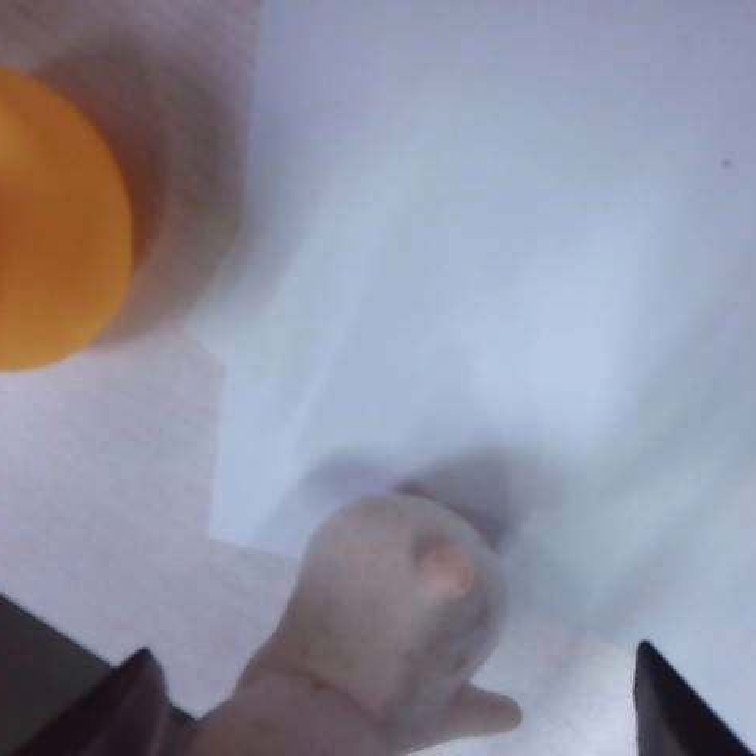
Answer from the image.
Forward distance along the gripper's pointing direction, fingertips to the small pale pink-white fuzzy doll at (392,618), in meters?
0.007 m in the pointing direction.
